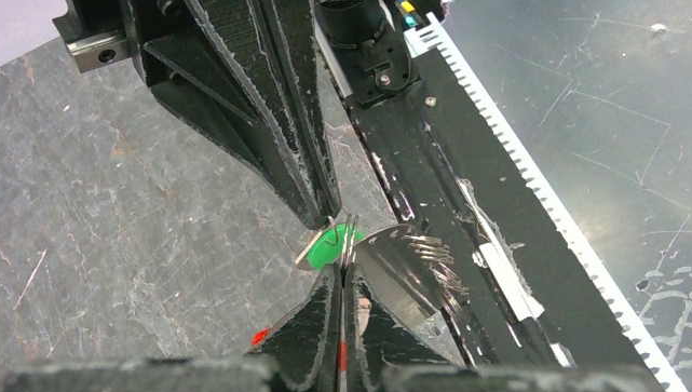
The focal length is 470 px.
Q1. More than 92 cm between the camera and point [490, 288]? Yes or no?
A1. no

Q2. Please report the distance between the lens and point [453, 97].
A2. ~46.5 cm

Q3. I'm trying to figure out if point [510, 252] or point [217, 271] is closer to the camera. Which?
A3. point [510, 252]

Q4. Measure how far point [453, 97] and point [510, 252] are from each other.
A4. ~16.7 cm

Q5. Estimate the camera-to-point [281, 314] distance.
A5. ~41.6 cm

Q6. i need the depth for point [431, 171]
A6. ~44.0 cm

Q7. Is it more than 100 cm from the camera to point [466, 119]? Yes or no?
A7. no

